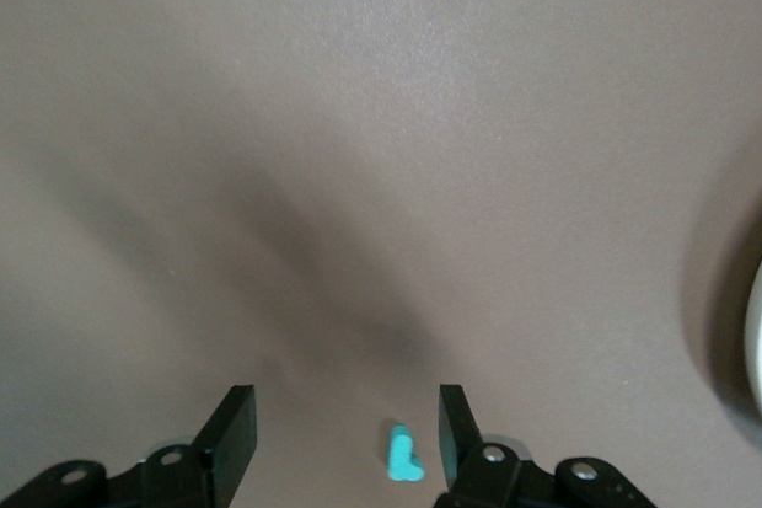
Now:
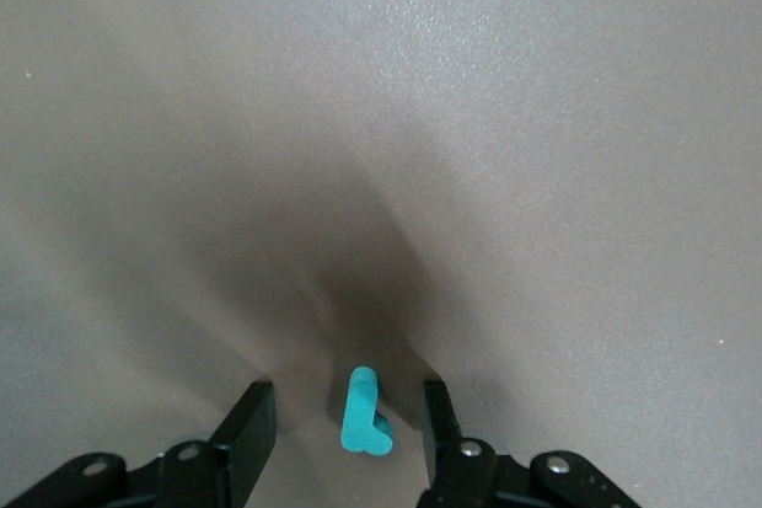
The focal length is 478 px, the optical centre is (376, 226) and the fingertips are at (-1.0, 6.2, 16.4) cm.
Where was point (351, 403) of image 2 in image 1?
[393, 449]
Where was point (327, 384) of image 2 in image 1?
[375, 438]
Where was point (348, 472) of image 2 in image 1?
[394, 494]
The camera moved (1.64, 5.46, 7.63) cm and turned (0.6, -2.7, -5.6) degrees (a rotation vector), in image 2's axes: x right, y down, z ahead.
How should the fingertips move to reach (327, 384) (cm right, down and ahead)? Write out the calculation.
In image 1: (375, 438)
Lens distortion: small
With the camera's turn undone = (375, 438) rotated by (-0.6, 2.7, 5.6) degrees = (377, 444)
Shift in y = 444 − 384 = 60 px
Pixels from centre = 444 − 226 = 218 px
Depth = (focal length × move down − pixels from centre × move ahead) ÷ shift = (478 × 5.46 − 218 × 7.63) ÷ 60 = (2609.88 − 1663.34) ÷ 60 = 946.54 ÷ 60 = 15.8 cm
Right of the camera = (x − centre x) × depth ÷ focal length = (327 − 376) × 15.8 ÷ 478 = -1.6 cm
Down from the camera = (y − centre y) × depth ÷ focal length = (384 − 226) × 15.8 ÷ 478 = 5.2 cm
From the fingertips = (right, down, depth) − fingertips = (-1.6, 5.2, 15.8) − (-1.0, 6.2, 16.4) = (-0.6, -1.0, -0.6) cm
If I closed now, would that point be between the fingertips? maybe
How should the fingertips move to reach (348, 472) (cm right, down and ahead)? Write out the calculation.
In image 1: (394, 494)
Lens distortion: small
With the camera's turn undone = (394, 494) rotated by (-0.6, 2.7, 5.6) degrees = (390, 503)
Shift in x = 390 − 348 = 42 px
Pixels from centre = 390 − 376 = 14 px
Depth = (focal length × move right − pixels from centre × move ahead) ÷ shift = (478 × 1.64 − 14 × 7.63) ÷ 42 = (783.92 − 106.82) ÷ 42 = 677.1 ÷ 42 = 16.1 cm
Right of the camera = (x − centre x) × depth ÷ focal length = (348 − 376) × 16.1 ÷ 478 = -0.9 cm
Down from the camera = (y − centre y) × depth ÷ focal length = (472 − 226) × 16.1 ÷ 478 = 8.3 cm
From the fingertips = (right, down, depth) − fingertips = (-0.9, 8.3, 16.1) − (-1.0, 6.2, 16.4) = (0.1, 2.1, -0.3) cm
If I closed now, would that point be between the fingertips? no
